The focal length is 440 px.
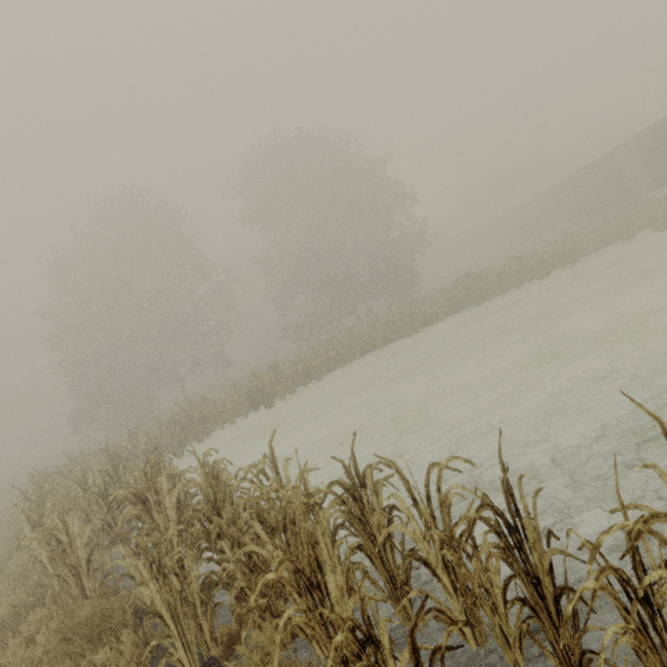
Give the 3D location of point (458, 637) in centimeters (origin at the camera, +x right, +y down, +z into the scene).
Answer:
(109, 262, 401)

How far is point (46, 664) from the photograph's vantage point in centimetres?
581

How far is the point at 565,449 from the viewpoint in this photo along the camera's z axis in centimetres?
640

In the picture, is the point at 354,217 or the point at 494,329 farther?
the point at 354,217

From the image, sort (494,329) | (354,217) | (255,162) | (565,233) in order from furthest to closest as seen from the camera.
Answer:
1. (255,162)
2. (354,217)
3. (565,233)
4. (494,329)

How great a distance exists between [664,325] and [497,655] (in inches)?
367

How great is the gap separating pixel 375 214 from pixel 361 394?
20077 mm

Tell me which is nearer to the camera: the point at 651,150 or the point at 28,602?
the point at 28,602

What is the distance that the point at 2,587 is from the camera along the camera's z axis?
9.03m

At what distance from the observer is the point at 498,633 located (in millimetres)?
3148

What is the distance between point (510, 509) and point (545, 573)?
16.4 inches

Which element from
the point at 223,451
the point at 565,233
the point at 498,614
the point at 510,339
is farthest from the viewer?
the point at 565,233

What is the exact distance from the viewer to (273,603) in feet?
14.6

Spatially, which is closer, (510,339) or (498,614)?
(498,614)

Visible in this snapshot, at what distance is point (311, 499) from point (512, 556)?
1826 mm

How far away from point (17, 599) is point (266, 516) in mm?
6213

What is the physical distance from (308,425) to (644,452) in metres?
11.2

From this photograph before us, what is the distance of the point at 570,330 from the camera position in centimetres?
1324

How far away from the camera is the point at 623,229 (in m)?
23.7

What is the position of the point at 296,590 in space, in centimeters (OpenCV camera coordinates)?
(-23, 157, 286)
